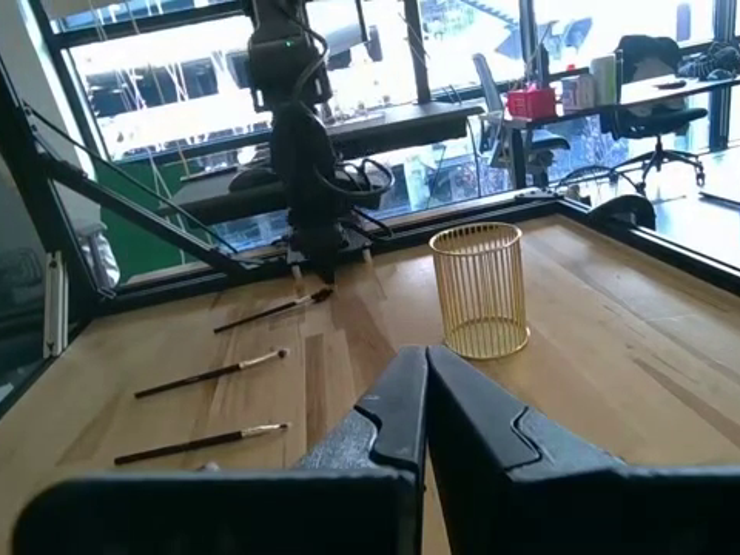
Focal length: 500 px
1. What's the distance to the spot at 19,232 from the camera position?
0.819 metres
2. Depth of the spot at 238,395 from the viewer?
0.462 metres
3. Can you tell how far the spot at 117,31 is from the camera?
2.819 metres
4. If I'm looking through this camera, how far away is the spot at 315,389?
0.448 metres
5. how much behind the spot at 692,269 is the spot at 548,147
2.764 metres
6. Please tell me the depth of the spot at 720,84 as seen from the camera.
2.409 metres
